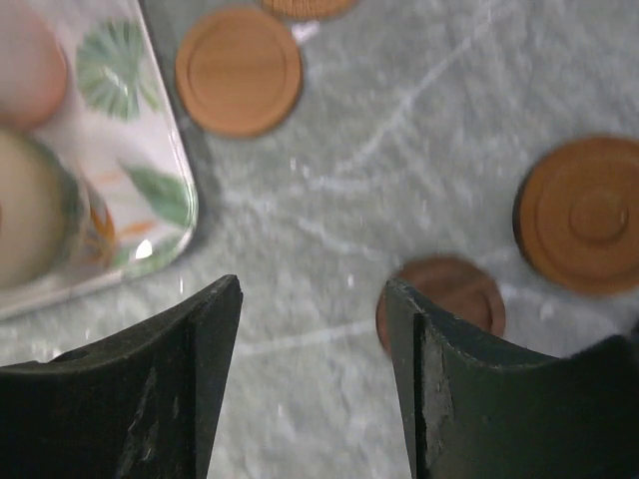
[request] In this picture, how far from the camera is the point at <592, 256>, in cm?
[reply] 26.6 cm
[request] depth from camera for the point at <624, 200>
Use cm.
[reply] 26.3 cm
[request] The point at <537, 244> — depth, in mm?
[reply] 266 mm
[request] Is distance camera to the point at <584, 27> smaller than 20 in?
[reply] yes
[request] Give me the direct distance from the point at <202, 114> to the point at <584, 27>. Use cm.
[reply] 27.2 cm
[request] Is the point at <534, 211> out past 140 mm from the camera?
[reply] yes
